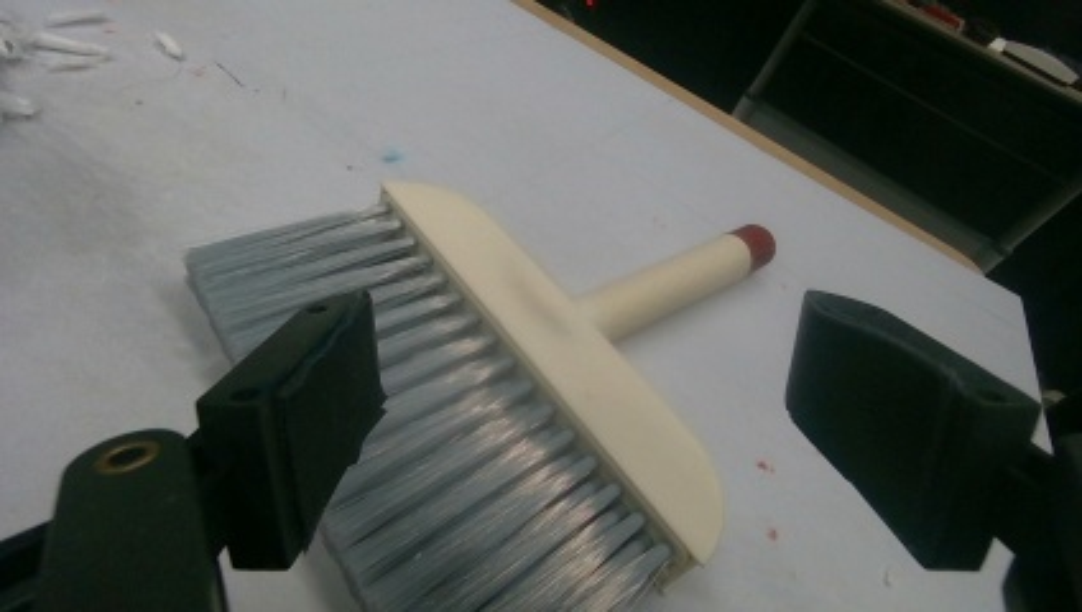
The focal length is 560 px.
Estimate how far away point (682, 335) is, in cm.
23.7
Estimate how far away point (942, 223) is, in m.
1.415
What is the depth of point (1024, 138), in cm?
123.2
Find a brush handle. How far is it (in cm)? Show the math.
Pixel: (682, 279)
Endpoints: (668, 257), (690, 301)
Apparent size = √((690 - 668)² + (301 - 257)²) = 49 px
True size ≈ 2.1 cm
Depth = focal length × true size / apparent size = 560 × 2.1 / 49 = 24.0 cm
